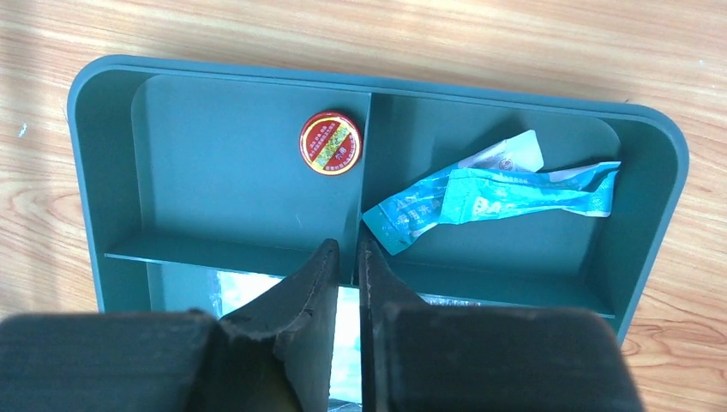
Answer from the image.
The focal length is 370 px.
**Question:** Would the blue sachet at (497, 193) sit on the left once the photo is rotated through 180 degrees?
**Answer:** yes

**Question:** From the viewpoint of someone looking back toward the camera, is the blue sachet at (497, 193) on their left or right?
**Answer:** left

